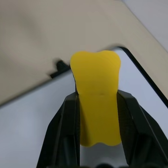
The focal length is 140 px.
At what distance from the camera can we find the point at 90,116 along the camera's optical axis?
0.10m

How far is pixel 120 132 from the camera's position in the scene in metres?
0.09

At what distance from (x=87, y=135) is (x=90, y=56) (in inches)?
2.16

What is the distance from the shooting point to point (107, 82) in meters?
0.10

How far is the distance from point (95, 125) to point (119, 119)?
0.02 m

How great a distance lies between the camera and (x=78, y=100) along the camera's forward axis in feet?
0.30

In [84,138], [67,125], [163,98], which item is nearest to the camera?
[67,125]

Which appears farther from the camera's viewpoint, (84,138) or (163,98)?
(163,98)

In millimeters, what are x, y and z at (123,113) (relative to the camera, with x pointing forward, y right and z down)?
(83, 23, 18)

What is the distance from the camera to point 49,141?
0.06 meters

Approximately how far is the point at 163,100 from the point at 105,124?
0.08 meters

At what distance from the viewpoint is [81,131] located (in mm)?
93

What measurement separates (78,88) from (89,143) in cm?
3.8

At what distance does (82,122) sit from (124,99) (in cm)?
3.3

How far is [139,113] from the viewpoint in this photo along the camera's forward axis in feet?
0.23

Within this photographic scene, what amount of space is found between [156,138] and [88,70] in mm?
58

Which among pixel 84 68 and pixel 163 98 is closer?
pixel 84 68

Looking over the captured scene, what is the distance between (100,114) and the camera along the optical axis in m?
0.09

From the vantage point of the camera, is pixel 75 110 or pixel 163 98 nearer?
pixel 75 110

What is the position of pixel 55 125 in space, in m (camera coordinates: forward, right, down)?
(0.069, -0.015, 0.021)

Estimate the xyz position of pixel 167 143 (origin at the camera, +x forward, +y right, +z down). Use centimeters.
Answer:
(6.2, 3.8, 2.7)

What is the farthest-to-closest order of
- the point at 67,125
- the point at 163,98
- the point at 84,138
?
the point at 163,98
the point at 84,138
the point at 67,125

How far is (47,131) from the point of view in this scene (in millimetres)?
67
